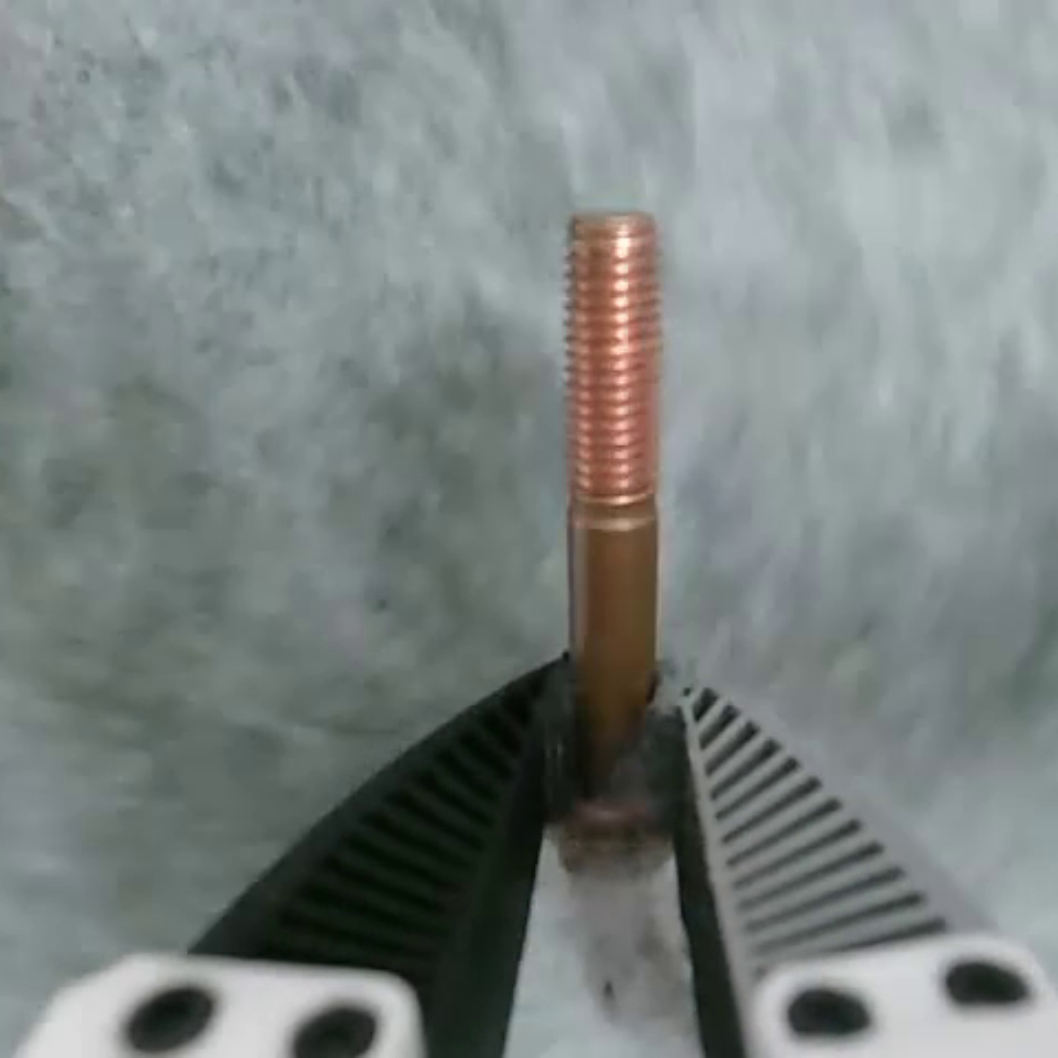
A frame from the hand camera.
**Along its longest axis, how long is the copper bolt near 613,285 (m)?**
0.062 meters

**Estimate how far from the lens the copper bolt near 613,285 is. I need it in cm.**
9.9 centimeters

